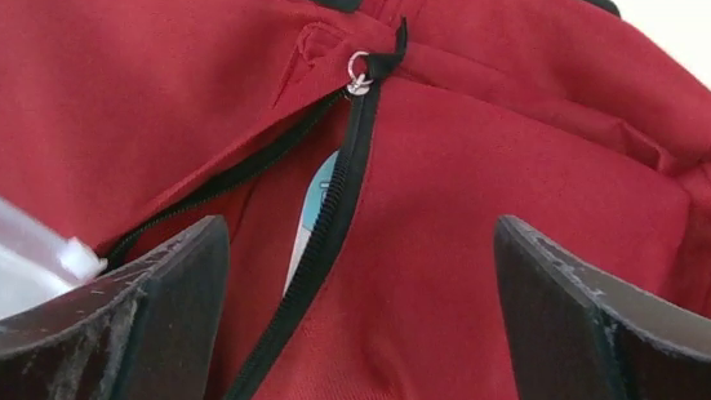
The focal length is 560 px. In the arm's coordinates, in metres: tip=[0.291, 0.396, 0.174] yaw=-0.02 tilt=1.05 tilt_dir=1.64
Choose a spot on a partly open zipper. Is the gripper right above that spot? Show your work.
Partly open zipper: at (340, 185)
Going straight down, the gripper lands at: (366, 227)
Gap right in the picture ≈ -0.007 m
Gap up in the picture ≈ 0.012 m
Picture right, in the arm's axes = (cos(yaw), sin(yaw)) = (cos(-0.02), sin(-0.02)) = (1.000, -0.020)
Picture up, in the arm's axes = (-sin(yaw), cos(yaw)) = (0.020, 1.000)
Move = gap right × picture right + gap up × picture up = -0.007 × (1.000, -0.020) + 0.012 × (0.020, 1.000) = (-0.007, 0.012) m
New position = tip + move = (0.291, 0.396) + (-0.007, 0.012) = (0.284, 0.408) m
Length of the move = √((-0.007)² + 0.012²) = 0.014 m
Lined up (within 0.02 m)? 0.014 < 0.02, so yes
